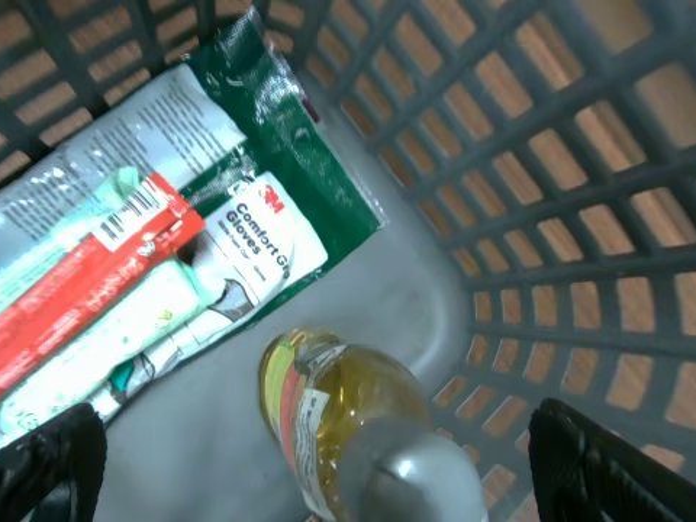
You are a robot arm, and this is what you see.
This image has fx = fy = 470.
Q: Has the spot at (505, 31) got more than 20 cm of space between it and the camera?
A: No.
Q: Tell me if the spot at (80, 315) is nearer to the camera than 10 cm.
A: No.
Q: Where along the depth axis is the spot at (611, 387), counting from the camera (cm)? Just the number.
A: 19
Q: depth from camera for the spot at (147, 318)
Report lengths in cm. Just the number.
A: 21
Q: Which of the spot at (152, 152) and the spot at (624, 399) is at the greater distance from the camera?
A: spot at (152, 152)
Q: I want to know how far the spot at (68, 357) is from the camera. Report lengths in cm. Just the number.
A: 20
